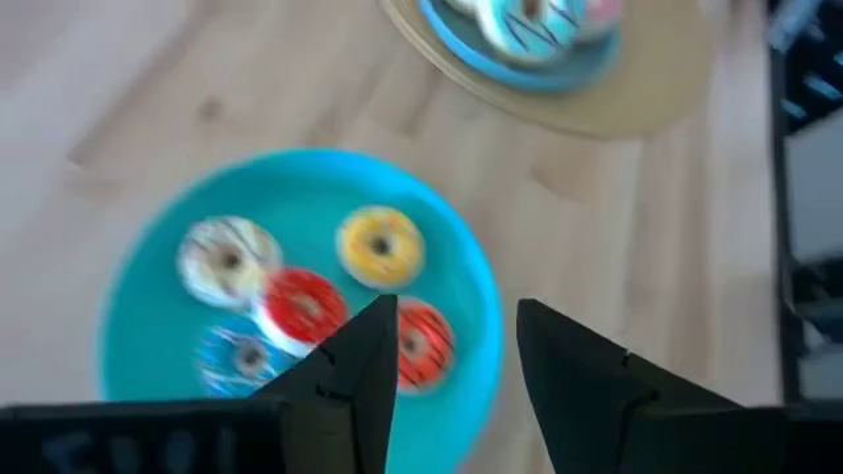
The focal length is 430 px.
the yellow sprinkled donut at x=378, y=236 width (real): 5.2 centimeters
measured distance the blue sprinkled donut at x=241, y=361 to the yellow sprinkled donut at x=378, y=236: 9.7 centimeters
